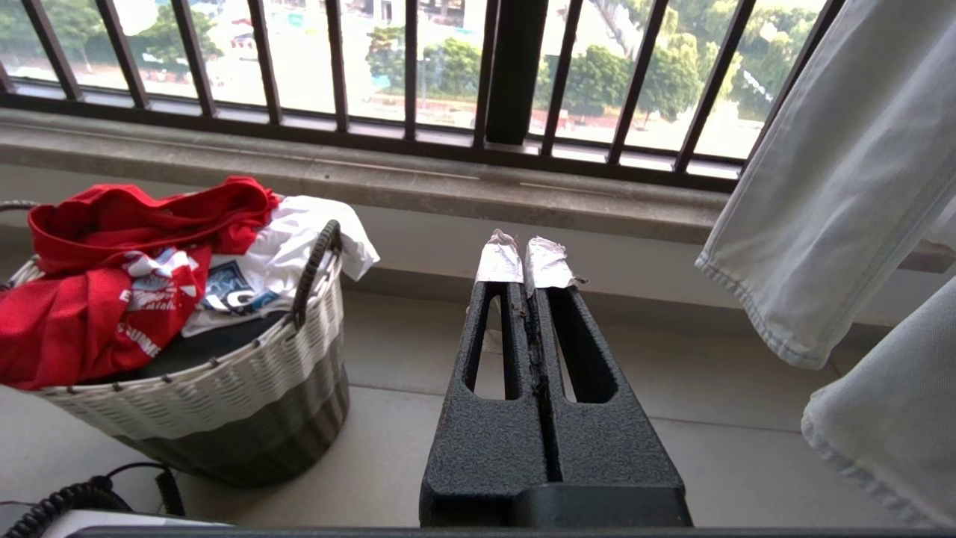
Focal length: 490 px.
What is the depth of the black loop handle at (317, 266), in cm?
57.9
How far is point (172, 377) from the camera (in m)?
0.48
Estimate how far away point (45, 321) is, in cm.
48.3
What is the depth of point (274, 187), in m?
0.90
